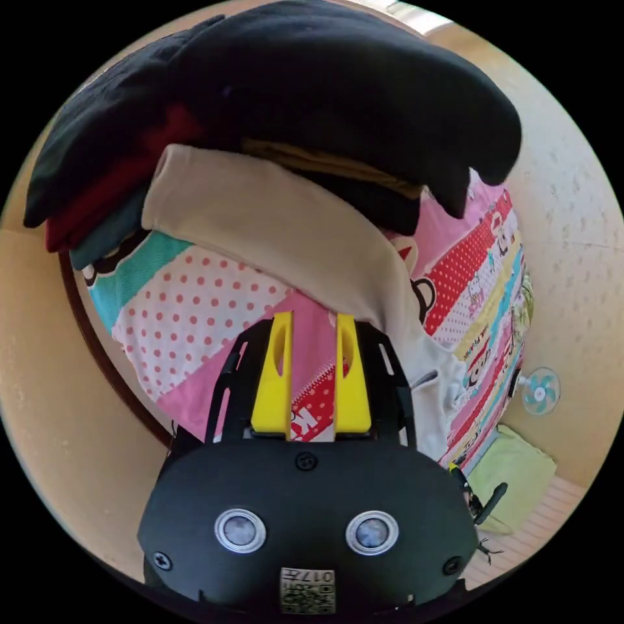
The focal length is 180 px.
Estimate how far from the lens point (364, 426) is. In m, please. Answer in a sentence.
I'd estimate 0.061 m.
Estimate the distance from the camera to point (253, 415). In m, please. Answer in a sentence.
That's 0.063 m.
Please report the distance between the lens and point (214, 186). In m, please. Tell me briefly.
Somewhere near 0.119 m.
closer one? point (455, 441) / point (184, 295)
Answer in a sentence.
Point (184, 295) is nearer.
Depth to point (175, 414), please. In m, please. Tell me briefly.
0.175 m from the camera.
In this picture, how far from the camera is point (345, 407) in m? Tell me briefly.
Around 0.068 m.
